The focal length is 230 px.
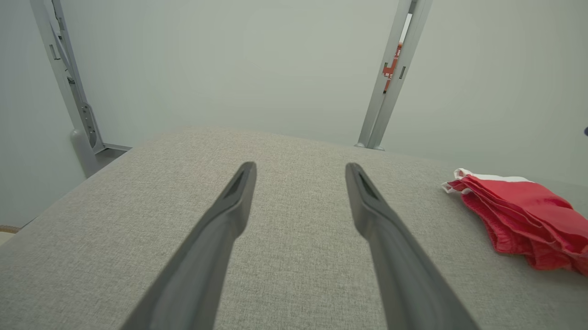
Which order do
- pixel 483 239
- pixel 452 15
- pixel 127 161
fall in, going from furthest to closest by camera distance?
pixel 452 15 > pixel 127 161 > pixel 483 239

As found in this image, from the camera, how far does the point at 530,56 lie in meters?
0.580

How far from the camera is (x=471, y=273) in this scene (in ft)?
0.721

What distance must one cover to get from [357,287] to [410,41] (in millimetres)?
645

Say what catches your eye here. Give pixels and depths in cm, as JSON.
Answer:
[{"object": "garment", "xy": [523, 206], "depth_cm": 24.9}]

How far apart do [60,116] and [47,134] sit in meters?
0.058

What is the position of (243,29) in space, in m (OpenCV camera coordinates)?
(-0.140, -0.361, 0.623)

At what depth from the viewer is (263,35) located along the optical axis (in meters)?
0.628

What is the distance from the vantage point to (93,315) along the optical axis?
0.525ft

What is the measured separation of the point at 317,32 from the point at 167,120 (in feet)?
1.919

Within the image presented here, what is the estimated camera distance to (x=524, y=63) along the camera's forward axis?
59.1 centimetres

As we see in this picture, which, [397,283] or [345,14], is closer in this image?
[397,283]

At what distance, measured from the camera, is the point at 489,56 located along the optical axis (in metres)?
0.594

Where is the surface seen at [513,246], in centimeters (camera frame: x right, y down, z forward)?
(23.8, 9.7, 23.0)

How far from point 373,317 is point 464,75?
0.716 m

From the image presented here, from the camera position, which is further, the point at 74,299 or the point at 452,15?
the point at 452,15

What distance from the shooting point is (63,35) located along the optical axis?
651 millimetres

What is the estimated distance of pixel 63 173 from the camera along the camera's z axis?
0.585 m
